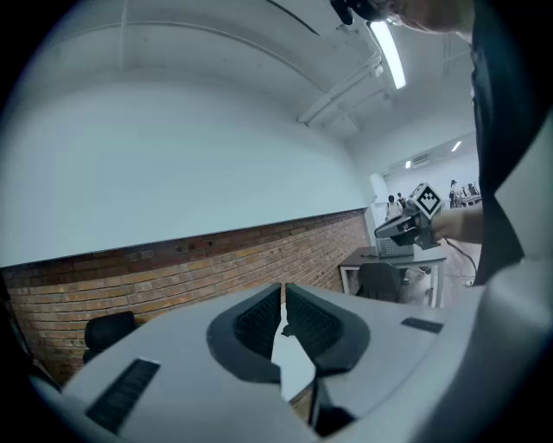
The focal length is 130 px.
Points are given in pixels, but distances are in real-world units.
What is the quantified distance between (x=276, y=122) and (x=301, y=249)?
1.401 m

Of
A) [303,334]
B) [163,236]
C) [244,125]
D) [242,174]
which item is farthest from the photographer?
[244,125]

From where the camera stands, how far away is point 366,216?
2627 mm

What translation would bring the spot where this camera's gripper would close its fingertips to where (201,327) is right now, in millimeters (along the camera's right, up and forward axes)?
(-47, -1, -59)

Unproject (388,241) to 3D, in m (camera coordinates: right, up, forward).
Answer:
(1.237, -0.230, 1.204)

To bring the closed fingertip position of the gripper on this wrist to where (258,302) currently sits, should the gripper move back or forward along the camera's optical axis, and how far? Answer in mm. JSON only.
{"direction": "back", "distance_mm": 32}

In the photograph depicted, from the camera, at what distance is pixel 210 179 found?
2.400 feet

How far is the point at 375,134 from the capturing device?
2.187m

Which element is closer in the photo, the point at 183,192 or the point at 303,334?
the point at 303,334

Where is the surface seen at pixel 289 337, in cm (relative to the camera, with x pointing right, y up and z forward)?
(6.4, -67.0, 60.4)

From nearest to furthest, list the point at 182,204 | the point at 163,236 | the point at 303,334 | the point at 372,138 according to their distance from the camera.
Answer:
the point at 303,334 < the point at 163,236 < the point at 182,204 < the point at 372,138

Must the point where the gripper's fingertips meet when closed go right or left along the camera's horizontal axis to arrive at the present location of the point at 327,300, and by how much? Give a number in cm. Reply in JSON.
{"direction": "right", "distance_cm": 2.4}

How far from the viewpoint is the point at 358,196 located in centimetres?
224.5

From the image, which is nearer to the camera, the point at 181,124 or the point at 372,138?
the point at 181,124

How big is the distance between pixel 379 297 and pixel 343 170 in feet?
7.134

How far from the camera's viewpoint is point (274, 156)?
110.5 centimetres

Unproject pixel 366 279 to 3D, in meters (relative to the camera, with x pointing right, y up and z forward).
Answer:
(0.998, -0.659, 1.235)

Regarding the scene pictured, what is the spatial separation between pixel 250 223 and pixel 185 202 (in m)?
0.405

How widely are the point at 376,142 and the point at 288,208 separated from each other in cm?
289.3

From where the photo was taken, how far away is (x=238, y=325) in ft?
0.199

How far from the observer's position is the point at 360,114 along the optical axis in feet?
6.843

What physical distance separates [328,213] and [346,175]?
1.170 m

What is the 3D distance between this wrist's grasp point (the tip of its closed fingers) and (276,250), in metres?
0.992

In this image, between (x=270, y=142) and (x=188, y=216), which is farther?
(x=270, y=142)

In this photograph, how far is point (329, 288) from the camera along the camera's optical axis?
140.9 cm

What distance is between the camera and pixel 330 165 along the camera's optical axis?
5.824ft

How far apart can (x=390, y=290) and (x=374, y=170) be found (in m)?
2.496
